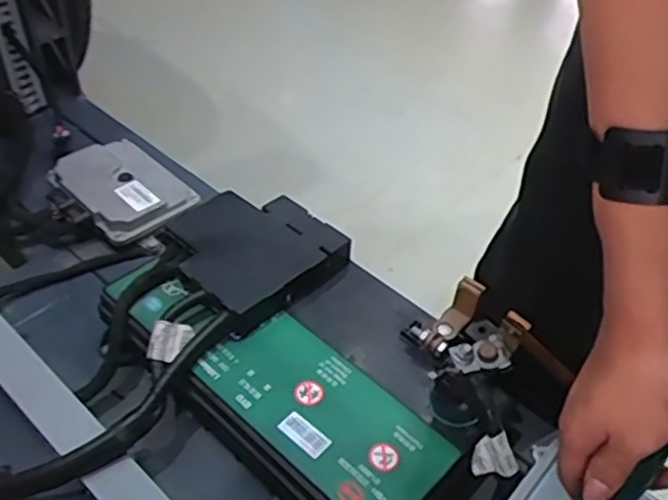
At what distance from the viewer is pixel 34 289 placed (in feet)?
2.40

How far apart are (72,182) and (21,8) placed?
271mm

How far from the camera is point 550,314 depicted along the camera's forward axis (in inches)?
22.01

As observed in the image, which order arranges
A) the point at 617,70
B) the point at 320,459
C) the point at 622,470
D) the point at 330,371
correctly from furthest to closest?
the point at 330,371 > the point at 320,459 > the point at 622,470 > the point at 617,70

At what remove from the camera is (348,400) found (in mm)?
581

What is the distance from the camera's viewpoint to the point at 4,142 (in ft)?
3.00

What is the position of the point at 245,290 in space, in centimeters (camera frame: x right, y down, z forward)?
(-7.8, 3.6, 61.6)

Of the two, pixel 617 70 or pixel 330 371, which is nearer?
pixel 617 70

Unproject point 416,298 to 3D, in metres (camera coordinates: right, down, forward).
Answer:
(0.142, 0.084, 1.196)

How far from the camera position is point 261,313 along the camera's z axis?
2.067ft

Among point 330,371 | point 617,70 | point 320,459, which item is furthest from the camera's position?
point 330,371

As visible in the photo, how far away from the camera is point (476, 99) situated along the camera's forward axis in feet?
6.81

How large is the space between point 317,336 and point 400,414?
10.3 centimetres

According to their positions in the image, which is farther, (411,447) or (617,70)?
(411,447)

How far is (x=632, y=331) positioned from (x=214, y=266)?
1.281 ft

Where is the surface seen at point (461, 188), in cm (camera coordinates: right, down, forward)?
(25.3, -12.3, 138.2)

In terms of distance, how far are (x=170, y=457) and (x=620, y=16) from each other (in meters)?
0.49

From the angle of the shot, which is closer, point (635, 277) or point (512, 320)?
point (635, 277)

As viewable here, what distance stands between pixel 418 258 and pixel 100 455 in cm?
78.2

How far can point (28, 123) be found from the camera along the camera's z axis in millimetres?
910

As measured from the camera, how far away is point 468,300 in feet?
2.03

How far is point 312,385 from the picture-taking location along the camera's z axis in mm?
585

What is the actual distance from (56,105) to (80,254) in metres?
0.29
